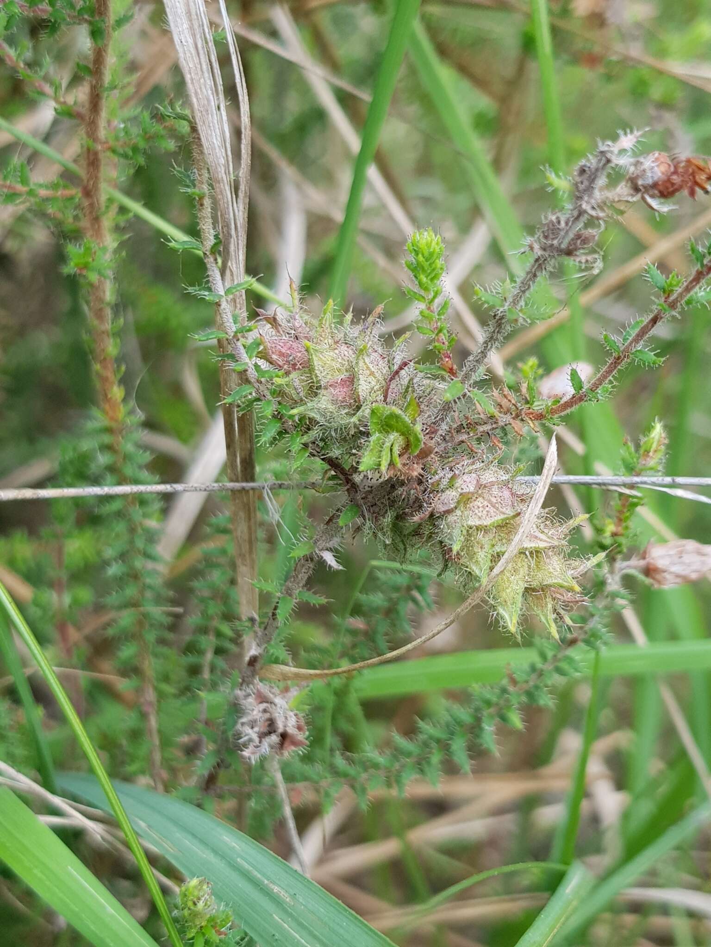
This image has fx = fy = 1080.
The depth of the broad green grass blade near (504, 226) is seventeen centimetres.
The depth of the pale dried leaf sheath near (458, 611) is eleven centimetres.
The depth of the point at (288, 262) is nineteen centimetres.
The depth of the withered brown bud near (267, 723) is twelve centimetres.
